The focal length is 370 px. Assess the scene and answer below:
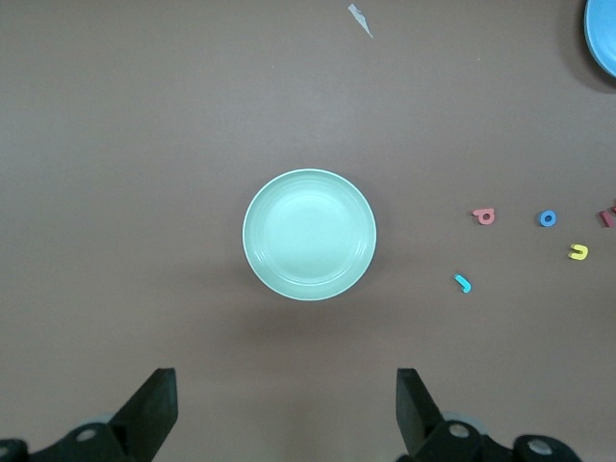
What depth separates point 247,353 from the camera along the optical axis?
606 mm

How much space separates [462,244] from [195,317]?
1.436 ft

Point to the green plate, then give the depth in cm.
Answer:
(309, 234), 57.3 cm

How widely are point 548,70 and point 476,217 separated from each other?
0.777 ft

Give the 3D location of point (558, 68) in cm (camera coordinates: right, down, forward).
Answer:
(36.7, -24.6, 54.7)

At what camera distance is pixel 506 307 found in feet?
1.97

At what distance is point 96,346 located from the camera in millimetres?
600

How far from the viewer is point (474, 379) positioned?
0.62 metres

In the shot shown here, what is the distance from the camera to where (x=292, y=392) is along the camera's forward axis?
61.7 centimetres

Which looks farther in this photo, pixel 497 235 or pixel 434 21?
pixel 497 235

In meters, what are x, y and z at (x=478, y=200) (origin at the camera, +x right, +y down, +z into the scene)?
(0.259, -0.053, 0.574)

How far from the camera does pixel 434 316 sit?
1.973 ft

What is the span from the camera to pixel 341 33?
535 mm

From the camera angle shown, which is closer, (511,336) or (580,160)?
(580,160)

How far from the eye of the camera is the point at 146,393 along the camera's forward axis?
0.13 meters

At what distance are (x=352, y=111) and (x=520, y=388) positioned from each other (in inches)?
21.03

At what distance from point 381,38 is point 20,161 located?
0.57 metres
